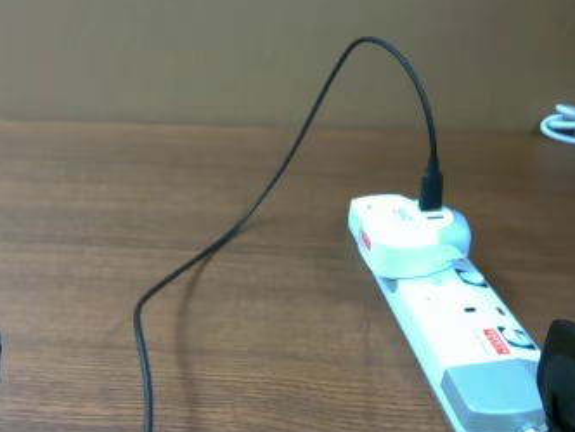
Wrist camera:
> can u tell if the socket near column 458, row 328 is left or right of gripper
right
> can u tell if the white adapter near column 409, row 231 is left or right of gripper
right
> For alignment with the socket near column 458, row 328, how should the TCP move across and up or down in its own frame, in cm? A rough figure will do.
11 to the right and 16 down
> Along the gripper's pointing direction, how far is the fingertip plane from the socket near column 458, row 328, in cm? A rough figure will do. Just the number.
18
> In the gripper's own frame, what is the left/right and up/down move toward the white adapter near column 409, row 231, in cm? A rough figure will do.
9 to the right and 13 down
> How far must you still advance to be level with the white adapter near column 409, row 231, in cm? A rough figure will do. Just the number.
23
